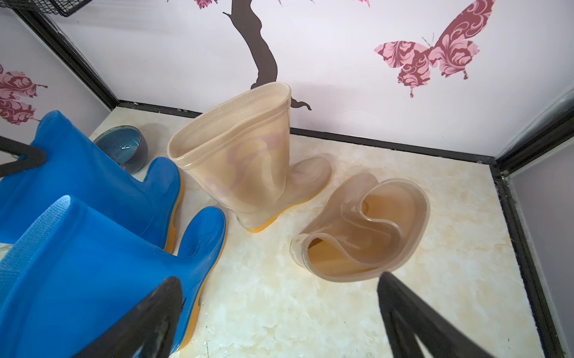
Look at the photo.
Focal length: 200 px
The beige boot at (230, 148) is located 0.18 meters from the end effector's fingertips.
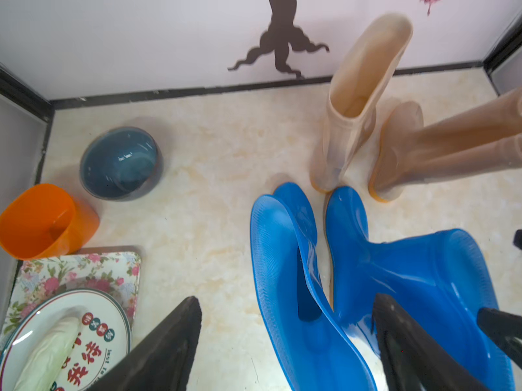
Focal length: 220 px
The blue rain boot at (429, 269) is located 0.17 meters from the end effector's fingertips.
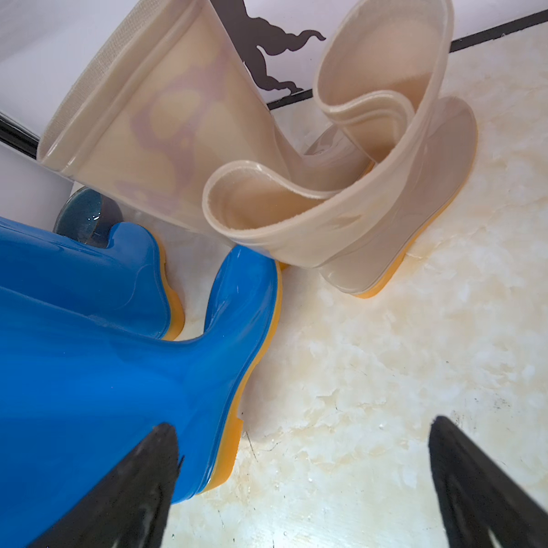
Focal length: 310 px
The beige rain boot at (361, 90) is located 0.13 meters from the end effector's fingertips.
